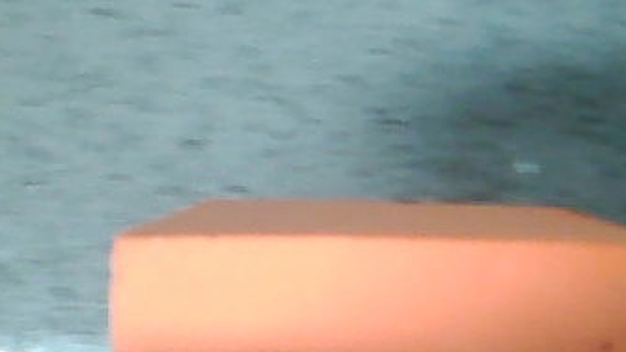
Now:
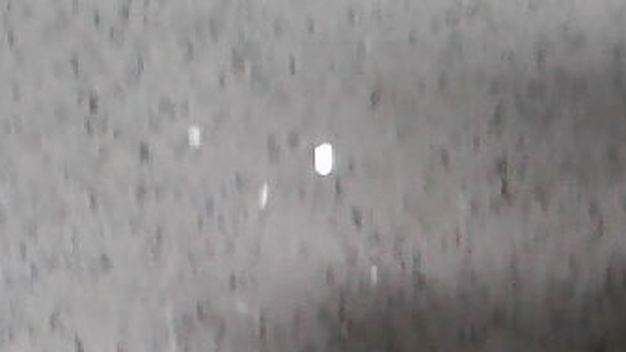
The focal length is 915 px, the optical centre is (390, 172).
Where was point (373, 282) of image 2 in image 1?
out of view
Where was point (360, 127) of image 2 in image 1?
out of view
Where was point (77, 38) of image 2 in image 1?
out of view
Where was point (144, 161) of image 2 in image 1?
out of view
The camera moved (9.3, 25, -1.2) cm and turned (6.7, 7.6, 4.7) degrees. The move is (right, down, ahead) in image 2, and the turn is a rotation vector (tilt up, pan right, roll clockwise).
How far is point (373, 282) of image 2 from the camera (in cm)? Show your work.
Match in image 1: out of view, so can't triangulate
Estimated depth ~ 19.7 cm
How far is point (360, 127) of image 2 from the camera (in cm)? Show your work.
Match in image 1: out of view, so can't triangulate
Estimated depth ~ 20.1 cm
